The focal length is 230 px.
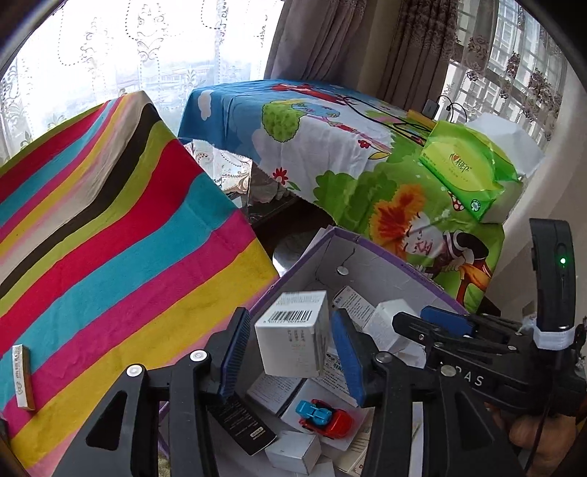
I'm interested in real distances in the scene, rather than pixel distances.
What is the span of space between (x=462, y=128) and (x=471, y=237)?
0.142 meters

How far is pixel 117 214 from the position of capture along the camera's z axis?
10.03 inches

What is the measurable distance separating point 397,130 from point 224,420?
0.534 m

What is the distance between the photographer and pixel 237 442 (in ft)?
0.552

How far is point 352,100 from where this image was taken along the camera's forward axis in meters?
0.500

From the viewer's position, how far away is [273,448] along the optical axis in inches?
6.55

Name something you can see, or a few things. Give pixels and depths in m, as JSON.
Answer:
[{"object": "white barcoded carton", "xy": [294, 341], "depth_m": 0.103}]

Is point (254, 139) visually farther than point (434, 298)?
Yes

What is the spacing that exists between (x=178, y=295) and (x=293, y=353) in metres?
0.146

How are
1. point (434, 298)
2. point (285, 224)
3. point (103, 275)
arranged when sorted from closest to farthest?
point (103, 275), point (434, 298), point (285, 224)

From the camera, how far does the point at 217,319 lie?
0.193 metres

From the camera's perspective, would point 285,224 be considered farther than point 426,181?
Yes

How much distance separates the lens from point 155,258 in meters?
0.223

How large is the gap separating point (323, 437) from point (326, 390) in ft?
0.193

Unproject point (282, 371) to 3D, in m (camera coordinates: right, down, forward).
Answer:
(-0.004, 0.065, 0.113)

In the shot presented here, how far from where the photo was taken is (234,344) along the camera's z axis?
0.083 m

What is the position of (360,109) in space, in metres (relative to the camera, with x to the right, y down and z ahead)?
(0.164, -0.332, 0.424)

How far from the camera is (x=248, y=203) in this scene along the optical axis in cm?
104.5
